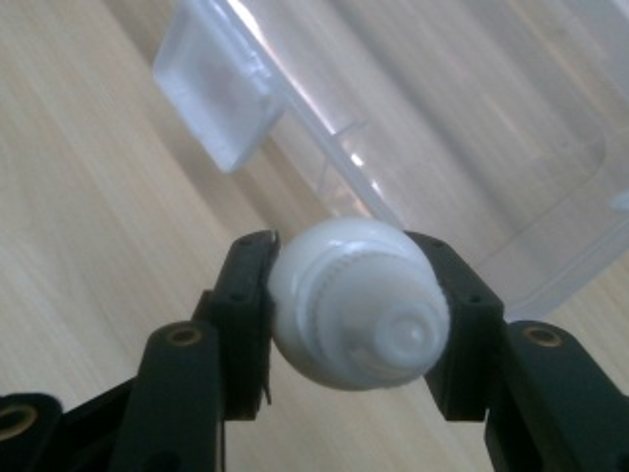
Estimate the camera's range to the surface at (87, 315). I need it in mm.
245 millimeters
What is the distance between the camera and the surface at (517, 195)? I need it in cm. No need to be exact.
27 centimeters
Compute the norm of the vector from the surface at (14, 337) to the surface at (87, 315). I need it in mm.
44 millimeters
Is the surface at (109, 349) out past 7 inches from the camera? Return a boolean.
true
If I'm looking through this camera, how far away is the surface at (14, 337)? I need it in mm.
240 millimeters
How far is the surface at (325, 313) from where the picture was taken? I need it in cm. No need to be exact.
7 centimeters
